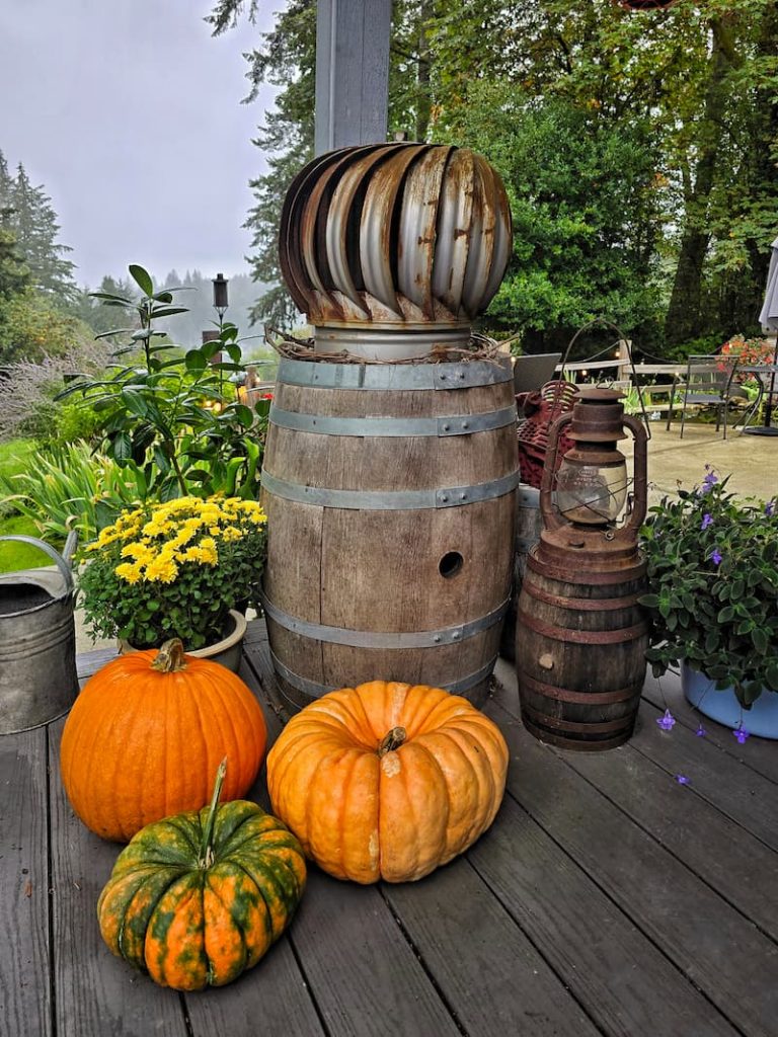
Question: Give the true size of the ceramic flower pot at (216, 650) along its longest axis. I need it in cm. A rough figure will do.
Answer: Around 32 centimeters

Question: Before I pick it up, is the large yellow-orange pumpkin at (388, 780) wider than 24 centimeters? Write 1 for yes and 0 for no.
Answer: 1

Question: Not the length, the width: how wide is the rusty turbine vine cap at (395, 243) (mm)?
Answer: Around 544 millimeters

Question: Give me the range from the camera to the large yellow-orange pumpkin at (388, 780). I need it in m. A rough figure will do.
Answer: Around 1.95 meters

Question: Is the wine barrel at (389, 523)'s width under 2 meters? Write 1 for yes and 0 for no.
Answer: 1

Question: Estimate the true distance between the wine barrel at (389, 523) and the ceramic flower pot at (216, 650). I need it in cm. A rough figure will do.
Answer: Around 60 centimeters

